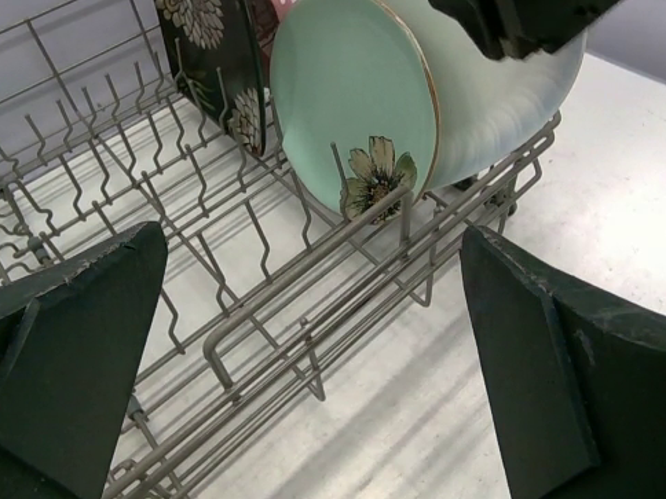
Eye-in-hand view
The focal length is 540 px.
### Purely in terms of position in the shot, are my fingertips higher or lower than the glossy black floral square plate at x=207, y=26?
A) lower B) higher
A

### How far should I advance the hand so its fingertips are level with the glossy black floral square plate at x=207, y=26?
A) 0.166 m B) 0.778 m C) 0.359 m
C

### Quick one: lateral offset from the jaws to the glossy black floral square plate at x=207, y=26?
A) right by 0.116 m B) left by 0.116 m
B

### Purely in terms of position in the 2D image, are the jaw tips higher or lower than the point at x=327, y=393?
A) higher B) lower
A

